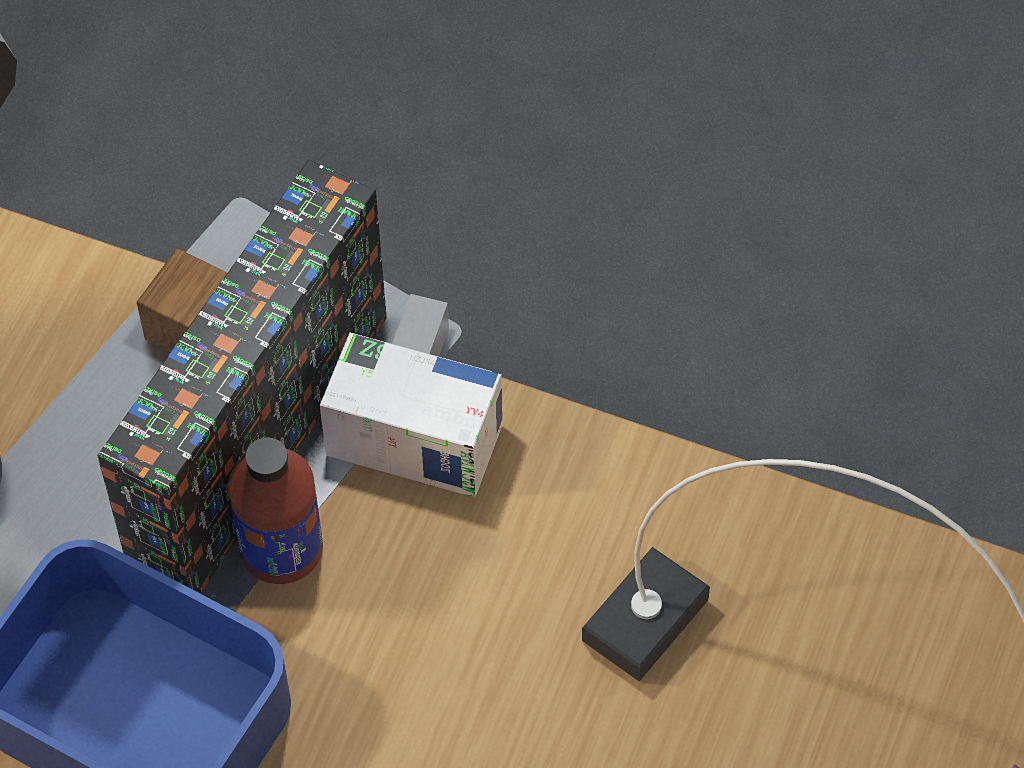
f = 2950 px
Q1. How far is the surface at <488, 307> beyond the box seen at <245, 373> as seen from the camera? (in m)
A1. 1.23 m

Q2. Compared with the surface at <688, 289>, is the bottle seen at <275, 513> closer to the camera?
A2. yes

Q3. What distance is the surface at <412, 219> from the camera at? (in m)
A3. 3.40 m

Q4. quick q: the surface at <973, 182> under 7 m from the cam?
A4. yes

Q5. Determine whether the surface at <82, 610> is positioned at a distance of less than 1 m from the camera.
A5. no

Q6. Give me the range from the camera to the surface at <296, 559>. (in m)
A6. 2.20 m

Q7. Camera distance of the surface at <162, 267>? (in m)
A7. 2.31 m

